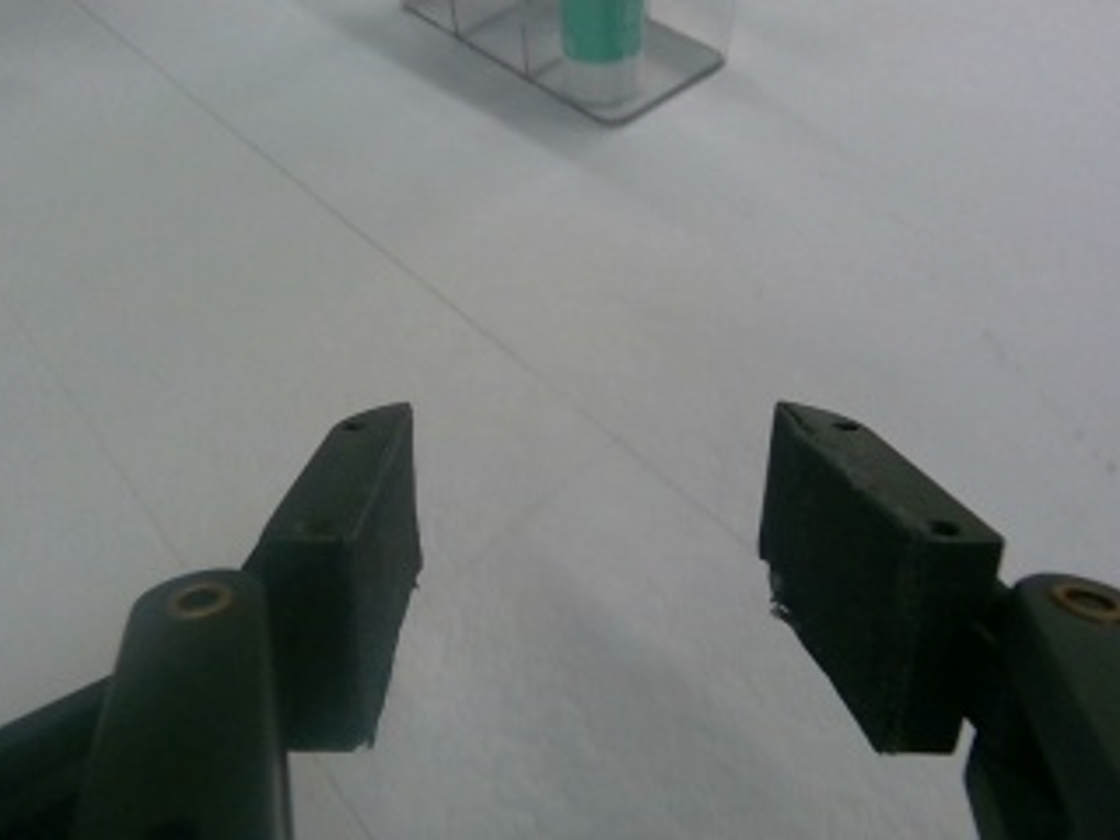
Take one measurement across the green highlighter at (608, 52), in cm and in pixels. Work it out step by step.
Real size ≈ 2.4 cm
Endpoints: (565, 52), (638, 52)
Apparent size = 638 − 565 = 73 px
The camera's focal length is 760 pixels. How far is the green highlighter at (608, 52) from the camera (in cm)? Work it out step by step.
Distance from the camera = focal length × real size ÷ apparent size = 760 × 2.4 ÷ 73 = 25.0 cm
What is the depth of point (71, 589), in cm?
16.9
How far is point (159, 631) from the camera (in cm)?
6.3
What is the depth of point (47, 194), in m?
0.25
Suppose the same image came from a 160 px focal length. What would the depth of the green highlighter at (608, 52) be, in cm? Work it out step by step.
Distance from the camera = focal length × real size ÷ apparent size = 160 × 2.4 ÷ 73 = 5.3 cm
